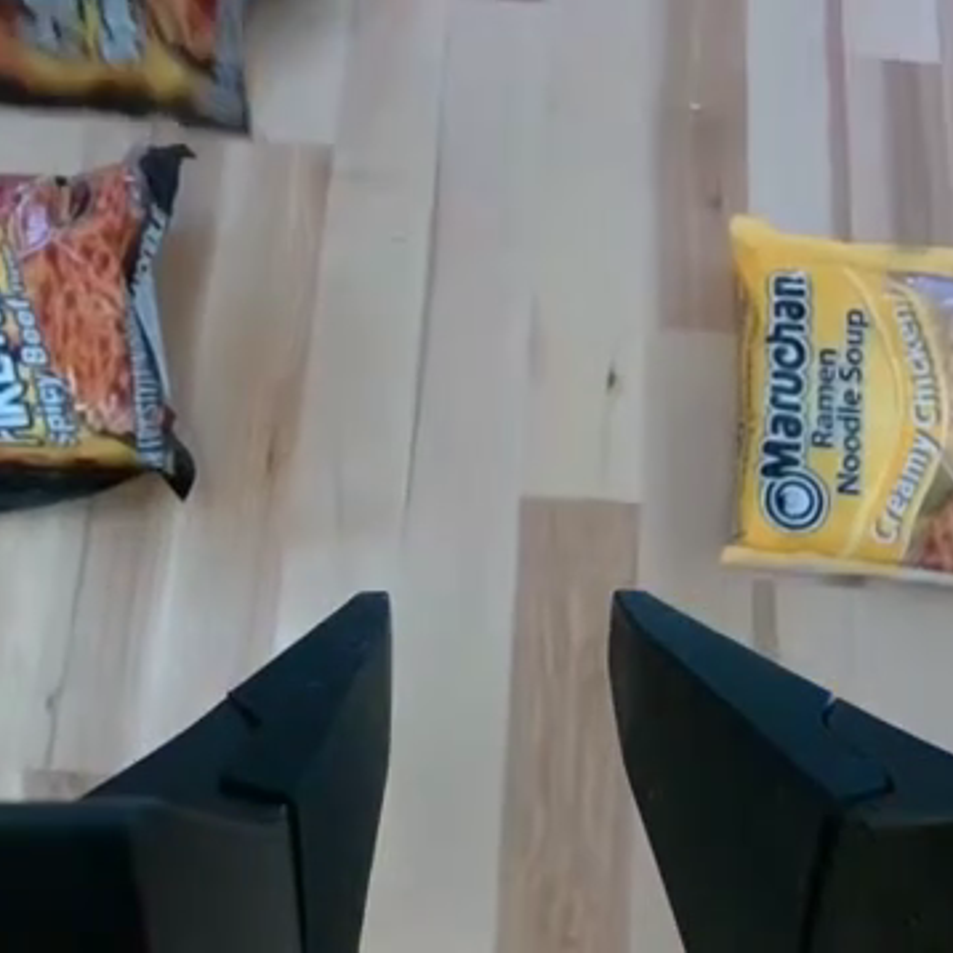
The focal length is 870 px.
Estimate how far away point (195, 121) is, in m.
0.37
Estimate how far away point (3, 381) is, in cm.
30.2
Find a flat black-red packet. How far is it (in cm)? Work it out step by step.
Pixel: (27, 344)
Opposite edges: (28, 178), (30, 508)
Size in pixels = √((30 − 28)² + (508 − 178)²) = 330 px
Actual size ≈ 11.9 cm
Distance from the camera = focal length × actual size ÷ size in pixels = 870 × 11.9 ÷ 330 = 31.4 cm
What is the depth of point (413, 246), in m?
0.36
